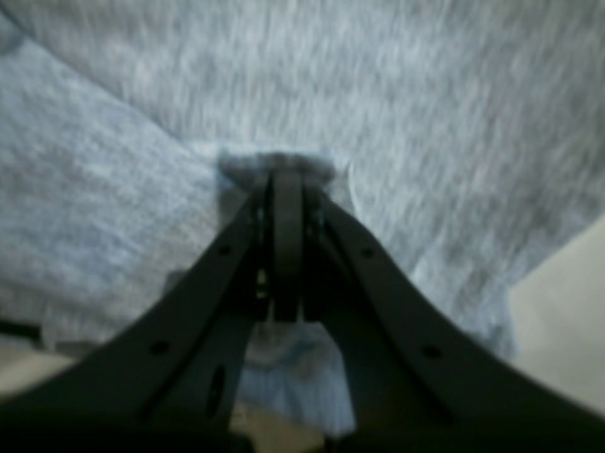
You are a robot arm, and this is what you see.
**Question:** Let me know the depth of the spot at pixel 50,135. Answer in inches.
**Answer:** About 4.3 inches

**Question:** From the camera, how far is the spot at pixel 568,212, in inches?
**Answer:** About 5.1 inches

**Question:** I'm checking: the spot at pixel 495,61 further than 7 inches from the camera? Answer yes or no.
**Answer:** No

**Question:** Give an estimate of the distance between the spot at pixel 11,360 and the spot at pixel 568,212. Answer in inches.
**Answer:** About 9.0 inches

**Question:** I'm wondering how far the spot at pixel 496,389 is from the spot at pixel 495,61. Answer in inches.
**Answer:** About 3.9 inches

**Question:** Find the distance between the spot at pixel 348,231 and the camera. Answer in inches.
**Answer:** About 3.5 inches

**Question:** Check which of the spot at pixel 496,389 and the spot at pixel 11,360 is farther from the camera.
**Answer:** The spot at pixel 11,360

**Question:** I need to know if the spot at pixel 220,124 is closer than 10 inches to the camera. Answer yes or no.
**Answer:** Yes

